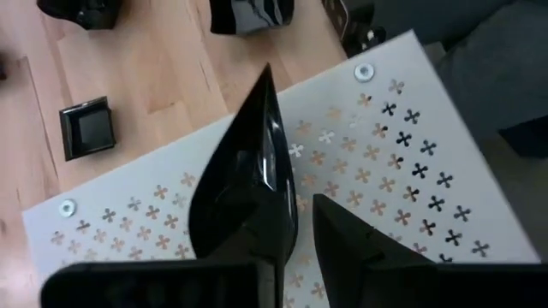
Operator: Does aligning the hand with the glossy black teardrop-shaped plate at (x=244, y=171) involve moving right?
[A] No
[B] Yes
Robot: A
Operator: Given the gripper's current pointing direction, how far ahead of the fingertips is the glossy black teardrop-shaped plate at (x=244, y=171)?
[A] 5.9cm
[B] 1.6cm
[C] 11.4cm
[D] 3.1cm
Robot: B
